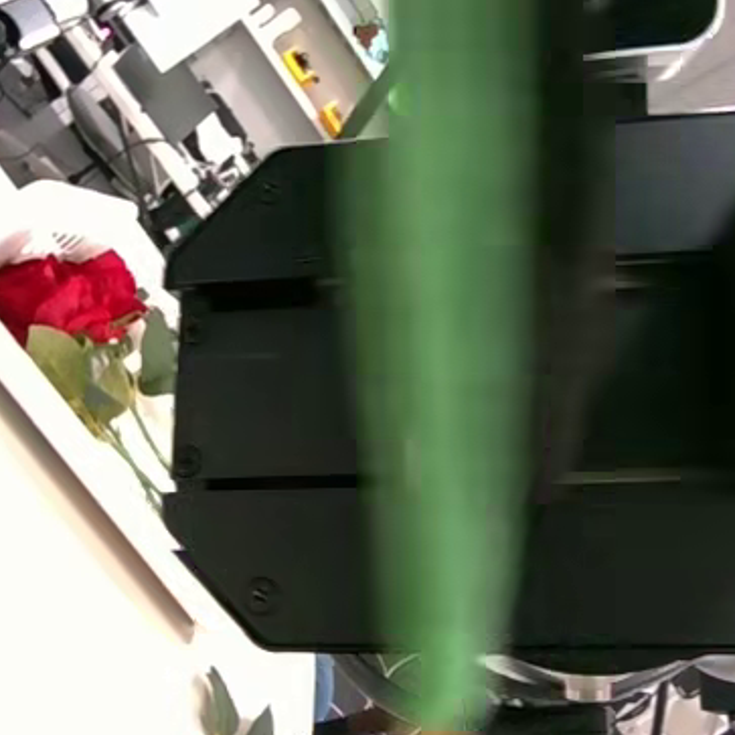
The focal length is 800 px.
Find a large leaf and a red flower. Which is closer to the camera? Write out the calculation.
Large leaf: at (156, 345), depth ≈ 76.7 cm
Red flower: at (104, 296), depth ≈ 67.8 cm
Depths: 67.8 < 76.7
Closer: red flower
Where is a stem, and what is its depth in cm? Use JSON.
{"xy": [144, 422], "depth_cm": 76.4}
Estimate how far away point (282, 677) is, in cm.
71.5
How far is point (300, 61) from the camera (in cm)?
529.9
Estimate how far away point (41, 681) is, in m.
0.416
